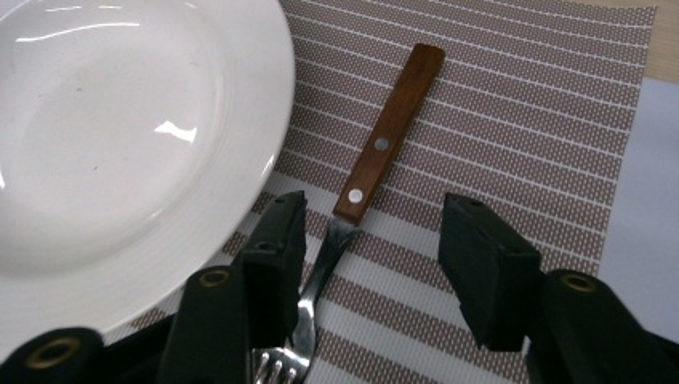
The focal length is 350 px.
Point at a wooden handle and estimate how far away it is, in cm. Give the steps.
Location: (418, 74)
Edges: (374, 125), (403, 139)
Apparent span = sqrt((403 - 374)^2 + (139 - 125)^2) = 32 px
Physical span ≈ 1.5 cm
Distance from the camera = focal length * physical span / apparent span = 350 * 1.5 / 32 = 16.4 cm
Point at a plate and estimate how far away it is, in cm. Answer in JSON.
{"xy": [148, 88], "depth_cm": 18.6}
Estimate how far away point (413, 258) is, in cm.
15.3
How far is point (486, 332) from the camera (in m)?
0.078
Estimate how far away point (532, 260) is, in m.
0.072
